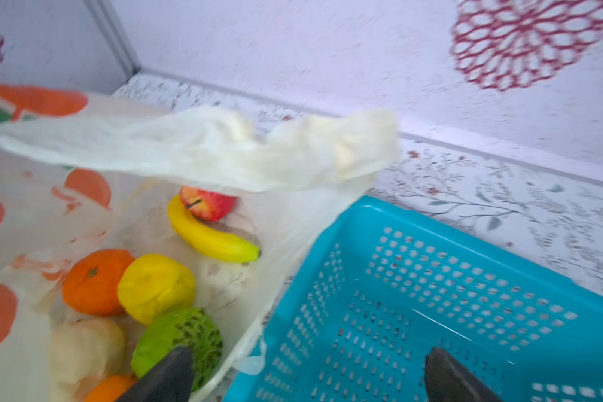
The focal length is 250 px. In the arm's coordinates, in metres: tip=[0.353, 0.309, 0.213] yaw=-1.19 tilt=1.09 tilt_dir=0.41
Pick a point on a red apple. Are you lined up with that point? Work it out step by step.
Red apple: at (207, 201)
Going straight down, the gripper lands at: (316, 393)
Gap right in the image ≈ -0.134 m
Gap up in the image ≈ 0.190 m
Image right, in the arm's axes = (cos(yaw), sin(yaw)) = (cos(-1.19), sin(-1.19)) = (0.372, -0.928)
Image up, in the arm's axes = (-sin(yaw), cos(yaw)) = (0.928, 0.372)
Move = gap right * image right + gap up * image up = -0.134 * (0.372, -0.928) + 0.190 * (0.928, 0.372) = (0.126, 0.195) m
Goal = tip + move = (0.353, 0.309) + (0.126, 0.195) = (0.479, 0.504) m
Distance to move = sqrt(0.126^2 + 0.195^2) = 0.232 m
Lined up (within 0.02 m)? 0.232 >= 0.02, so no
